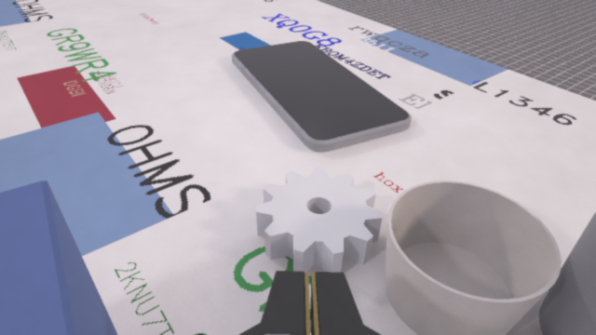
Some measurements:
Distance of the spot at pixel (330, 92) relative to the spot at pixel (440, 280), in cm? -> 15.7
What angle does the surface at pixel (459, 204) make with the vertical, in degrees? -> 7
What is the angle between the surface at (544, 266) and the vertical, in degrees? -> 6
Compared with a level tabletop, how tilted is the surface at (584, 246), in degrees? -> 90
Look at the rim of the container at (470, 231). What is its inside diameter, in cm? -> 5.4
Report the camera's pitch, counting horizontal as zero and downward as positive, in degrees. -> 37
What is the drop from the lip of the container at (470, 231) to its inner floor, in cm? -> 3.1
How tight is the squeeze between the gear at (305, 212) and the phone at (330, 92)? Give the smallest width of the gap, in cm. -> 3.3
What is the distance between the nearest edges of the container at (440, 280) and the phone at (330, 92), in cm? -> 7.8
